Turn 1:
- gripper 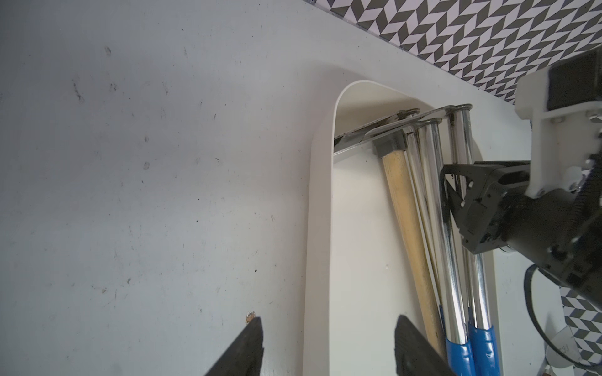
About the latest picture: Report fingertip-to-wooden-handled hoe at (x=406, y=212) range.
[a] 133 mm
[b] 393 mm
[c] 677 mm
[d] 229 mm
d
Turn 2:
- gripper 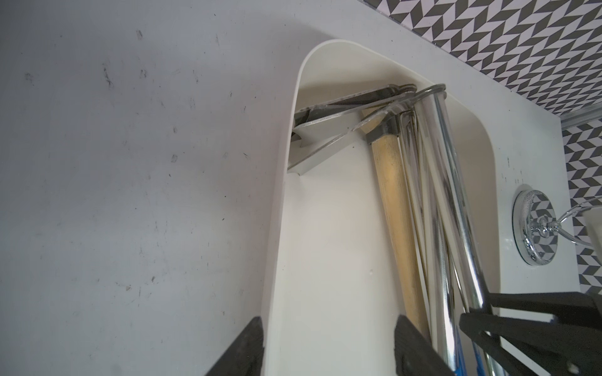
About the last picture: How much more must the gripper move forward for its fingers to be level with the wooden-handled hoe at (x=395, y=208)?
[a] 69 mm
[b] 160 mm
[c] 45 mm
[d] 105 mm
b
